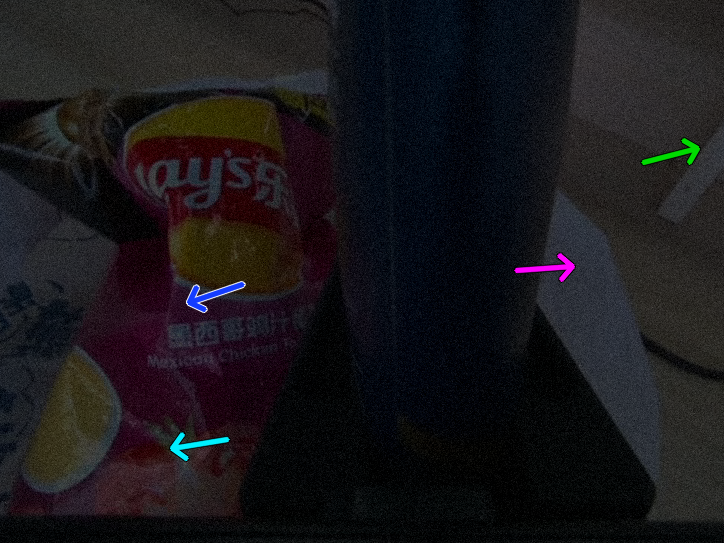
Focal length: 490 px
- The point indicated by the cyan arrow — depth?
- 11.1 centimetres.
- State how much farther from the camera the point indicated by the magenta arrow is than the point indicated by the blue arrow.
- 9.6 centimetres.
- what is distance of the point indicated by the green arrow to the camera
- 34.7 centimetres.
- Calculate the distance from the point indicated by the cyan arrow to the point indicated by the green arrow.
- 39.2 centimetres.
